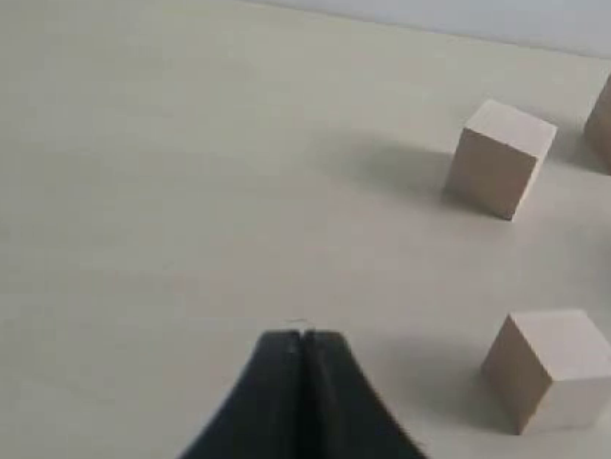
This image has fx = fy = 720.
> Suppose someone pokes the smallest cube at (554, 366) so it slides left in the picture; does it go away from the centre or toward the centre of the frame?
toward the centre
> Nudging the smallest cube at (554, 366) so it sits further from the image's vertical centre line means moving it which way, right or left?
right
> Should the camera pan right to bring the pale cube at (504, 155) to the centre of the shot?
yes
